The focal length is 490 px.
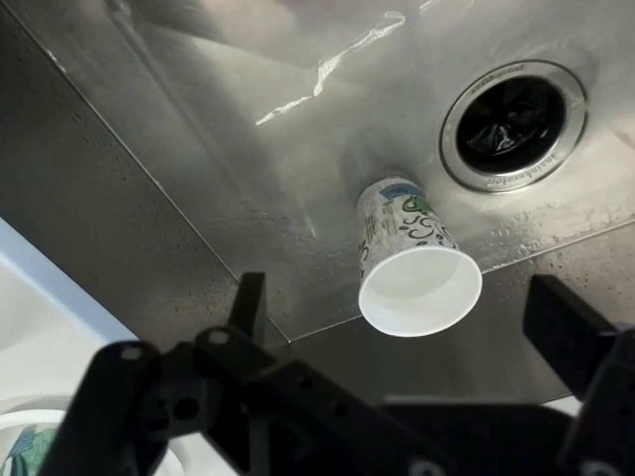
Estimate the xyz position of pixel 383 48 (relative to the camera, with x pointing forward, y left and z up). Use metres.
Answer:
(0.349, -0.047, 0.135)

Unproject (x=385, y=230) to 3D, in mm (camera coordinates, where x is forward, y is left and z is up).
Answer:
(354, -49, 5)

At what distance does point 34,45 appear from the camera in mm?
328

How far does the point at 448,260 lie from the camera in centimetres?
34.0

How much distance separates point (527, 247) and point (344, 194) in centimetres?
18.7

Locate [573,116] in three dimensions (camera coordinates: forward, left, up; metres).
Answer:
(0.392, -0.202, 0.097)

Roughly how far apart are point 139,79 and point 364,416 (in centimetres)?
33.3

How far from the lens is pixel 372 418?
82 millimetres

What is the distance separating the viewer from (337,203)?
42.9 centimetres

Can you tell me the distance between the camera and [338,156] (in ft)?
1.31

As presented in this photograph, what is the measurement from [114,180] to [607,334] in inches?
12.75

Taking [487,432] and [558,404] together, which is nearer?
[487,432]

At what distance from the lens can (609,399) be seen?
0.09 m

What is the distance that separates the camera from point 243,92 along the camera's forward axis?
0.36 metres

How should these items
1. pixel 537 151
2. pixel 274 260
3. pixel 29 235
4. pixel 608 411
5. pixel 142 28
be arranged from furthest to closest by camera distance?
pixel 274 260
pixel 537 151
pixel 142 28
pixel 29 235
pixel 608 411

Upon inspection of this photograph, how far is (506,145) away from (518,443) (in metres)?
0.37

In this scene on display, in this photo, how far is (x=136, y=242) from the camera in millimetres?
347

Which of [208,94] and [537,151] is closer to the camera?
[208,94]

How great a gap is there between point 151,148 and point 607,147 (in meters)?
0.37

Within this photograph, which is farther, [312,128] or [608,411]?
[312,128]

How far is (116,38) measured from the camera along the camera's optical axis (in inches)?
13.04

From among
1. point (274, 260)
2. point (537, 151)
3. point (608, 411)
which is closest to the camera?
point (608, 411)

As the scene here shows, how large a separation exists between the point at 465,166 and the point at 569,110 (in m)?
0.09
